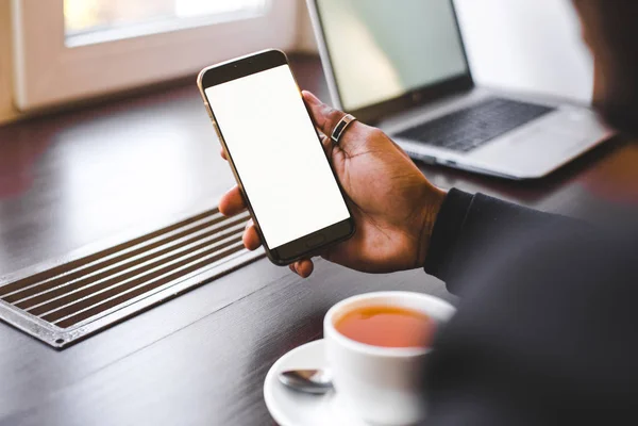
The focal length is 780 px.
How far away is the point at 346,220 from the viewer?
83 centimetres

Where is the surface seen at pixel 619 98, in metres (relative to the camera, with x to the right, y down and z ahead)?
(0.18, -0.07, 0.47)

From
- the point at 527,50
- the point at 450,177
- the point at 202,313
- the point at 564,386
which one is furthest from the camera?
the point at 527,50

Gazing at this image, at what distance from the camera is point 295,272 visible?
0.83 meters

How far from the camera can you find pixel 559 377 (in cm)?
31

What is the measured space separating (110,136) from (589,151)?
0.76 metres

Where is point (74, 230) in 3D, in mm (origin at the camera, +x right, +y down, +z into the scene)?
(-297, 21, 945)

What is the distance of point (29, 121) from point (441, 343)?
1159mm

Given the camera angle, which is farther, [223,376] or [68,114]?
[68,114]

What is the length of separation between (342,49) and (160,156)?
0.33m

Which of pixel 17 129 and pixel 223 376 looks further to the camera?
pixel 17 129

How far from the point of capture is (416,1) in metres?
1.37

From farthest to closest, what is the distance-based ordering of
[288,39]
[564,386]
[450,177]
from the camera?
[288,39] → [450,177] → [564,386]

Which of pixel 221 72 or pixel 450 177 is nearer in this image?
pixel 221 72

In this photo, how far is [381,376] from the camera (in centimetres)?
53

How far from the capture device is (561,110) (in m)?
1.38

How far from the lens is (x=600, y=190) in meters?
1.06

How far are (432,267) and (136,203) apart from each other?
0.43 metres

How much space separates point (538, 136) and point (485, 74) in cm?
44

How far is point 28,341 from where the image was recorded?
712 mm

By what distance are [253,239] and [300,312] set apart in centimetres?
9

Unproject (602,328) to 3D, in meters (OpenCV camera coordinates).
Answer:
(0.11, 0.05, 0.31)

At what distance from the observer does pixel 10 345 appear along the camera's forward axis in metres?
0.70
